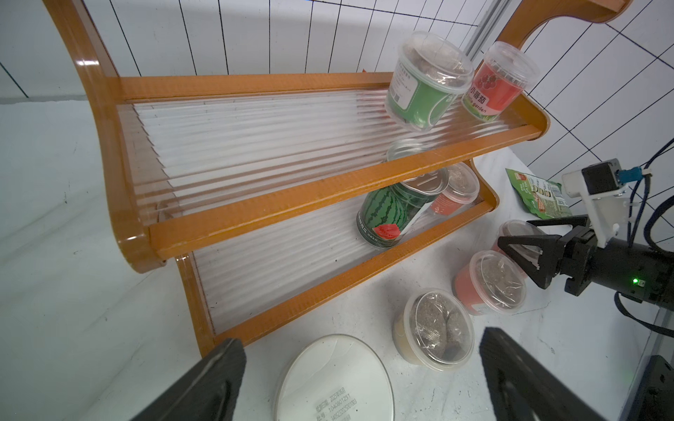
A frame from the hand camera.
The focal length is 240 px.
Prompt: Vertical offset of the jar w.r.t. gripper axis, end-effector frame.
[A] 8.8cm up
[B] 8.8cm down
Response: B

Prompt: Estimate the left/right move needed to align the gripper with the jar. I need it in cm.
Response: 1.0cm to the left.

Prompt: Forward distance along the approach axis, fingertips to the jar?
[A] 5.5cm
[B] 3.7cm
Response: B

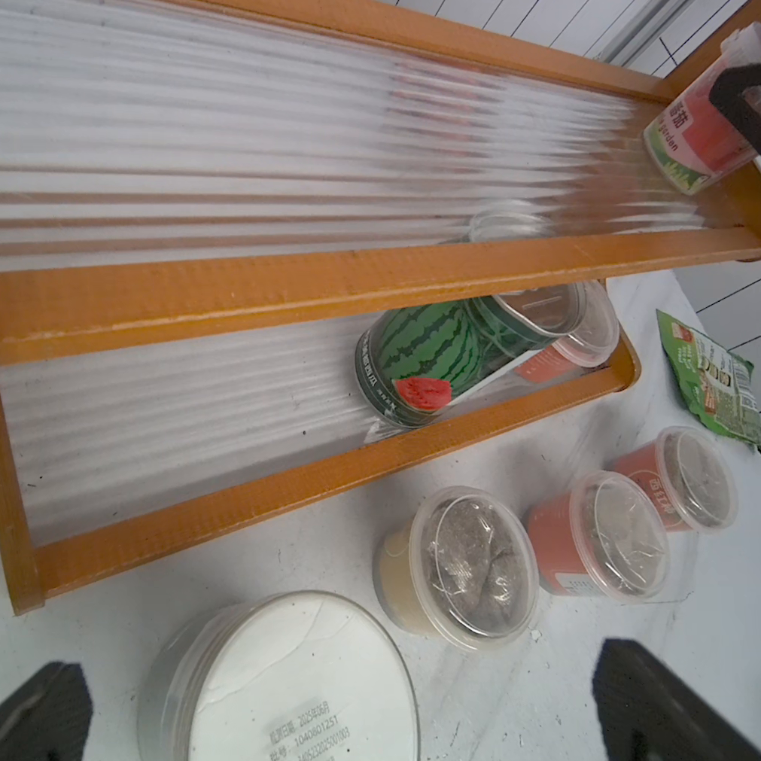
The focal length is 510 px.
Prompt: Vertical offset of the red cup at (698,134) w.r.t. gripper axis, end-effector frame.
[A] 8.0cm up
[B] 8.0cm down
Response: A

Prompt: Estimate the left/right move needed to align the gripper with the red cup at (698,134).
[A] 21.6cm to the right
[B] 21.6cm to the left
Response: A

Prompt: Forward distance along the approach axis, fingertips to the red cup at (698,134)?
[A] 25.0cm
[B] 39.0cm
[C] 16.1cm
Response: A

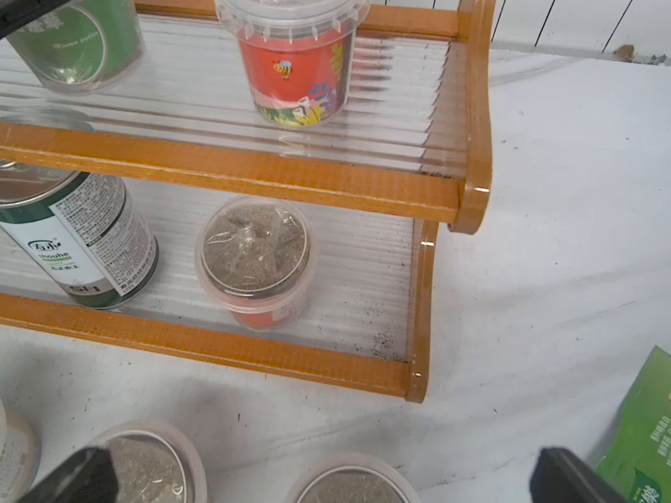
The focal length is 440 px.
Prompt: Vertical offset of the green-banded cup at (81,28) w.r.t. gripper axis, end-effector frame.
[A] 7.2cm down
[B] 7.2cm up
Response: B

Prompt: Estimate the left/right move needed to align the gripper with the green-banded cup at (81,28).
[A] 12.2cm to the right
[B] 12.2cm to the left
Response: B

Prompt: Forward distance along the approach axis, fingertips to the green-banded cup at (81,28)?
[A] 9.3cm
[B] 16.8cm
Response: B

